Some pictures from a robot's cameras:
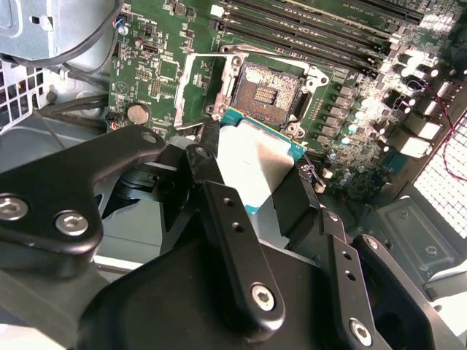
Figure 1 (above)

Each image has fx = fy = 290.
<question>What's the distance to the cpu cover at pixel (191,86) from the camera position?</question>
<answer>Close to 26.9 cm.</answer>
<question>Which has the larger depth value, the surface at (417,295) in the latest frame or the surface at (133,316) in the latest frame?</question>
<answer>The surface at (417,295) in the latest frame is the farther one.</answer>
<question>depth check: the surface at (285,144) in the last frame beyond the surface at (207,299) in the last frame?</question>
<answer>yes</answer>
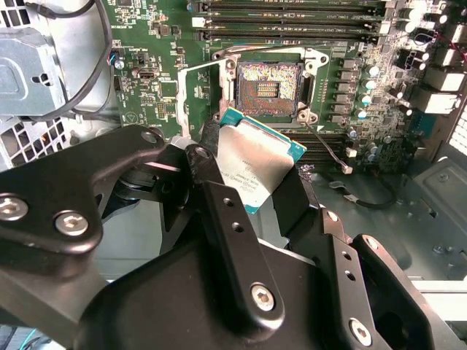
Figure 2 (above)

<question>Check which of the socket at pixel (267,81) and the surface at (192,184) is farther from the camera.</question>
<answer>The socket at pixel (267,81) is more distant.</answer>
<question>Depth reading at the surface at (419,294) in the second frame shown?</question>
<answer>About 8.9 cm from the camera.</answer>
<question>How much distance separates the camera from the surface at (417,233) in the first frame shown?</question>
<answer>Close to 24.8 cm.</answer>
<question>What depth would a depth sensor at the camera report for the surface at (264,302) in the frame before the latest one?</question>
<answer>I'd estimate 6.2 cm.</answer>
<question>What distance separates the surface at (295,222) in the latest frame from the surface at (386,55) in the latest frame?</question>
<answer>I get 21.3 cm.</answer>
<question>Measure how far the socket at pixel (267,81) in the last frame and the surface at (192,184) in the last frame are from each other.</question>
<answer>It's about 19.1 cm.</answer>
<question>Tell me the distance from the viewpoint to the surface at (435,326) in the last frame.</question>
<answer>8.0 cm from the camera.</answer>
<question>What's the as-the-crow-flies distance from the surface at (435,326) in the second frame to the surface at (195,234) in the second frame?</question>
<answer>Roughly 7.3 cm.</answer>
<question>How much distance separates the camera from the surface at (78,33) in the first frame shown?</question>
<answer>Somewhere near 25.6 cm.</answer>
